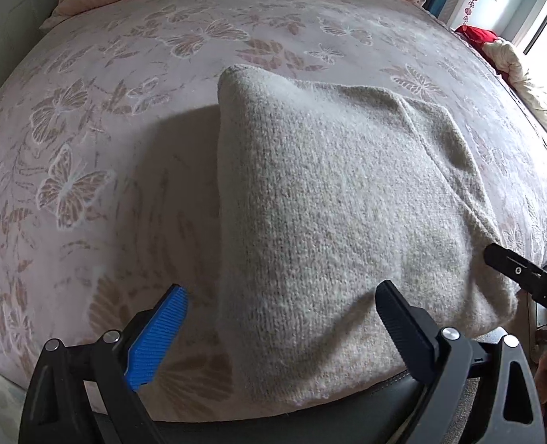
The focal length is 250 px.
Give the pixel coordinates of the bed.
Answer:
(93, 123)

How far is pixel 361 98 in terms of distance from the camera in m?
0.193

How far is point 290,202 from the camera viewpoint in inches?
5.03

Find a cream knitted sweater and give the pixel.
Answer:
(344, 210)

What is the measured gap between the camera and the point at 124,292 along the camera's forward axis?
0.509 ft

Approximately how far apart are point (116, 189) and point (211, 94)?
149mm

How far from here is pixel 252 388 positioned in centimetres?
10.0

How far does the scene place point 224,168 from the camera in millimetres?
149

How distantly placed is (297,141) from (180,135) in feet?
0.449

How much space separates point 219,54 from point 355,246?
321 millimetres

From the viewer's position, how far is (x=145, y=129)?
0.219 m

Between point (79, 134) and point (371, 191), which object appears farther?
point (79, 134)

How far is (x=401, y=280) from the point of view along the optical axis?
131mm

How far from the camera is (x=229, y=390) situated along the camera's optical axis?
14.4 cm

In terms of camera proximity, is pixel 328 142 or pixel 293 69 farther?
pixel 293 69

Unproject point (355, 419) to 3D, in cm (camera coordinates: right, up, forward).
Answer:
(6.7, -16.8, 14.8)

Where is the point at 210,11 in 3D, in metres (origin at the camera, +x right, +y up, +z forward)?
(-0.137, 0.443, 0.364)

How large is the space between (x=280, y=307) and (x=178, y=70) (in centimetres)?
31.5

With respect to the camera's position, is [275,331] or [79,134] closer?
[275,331]
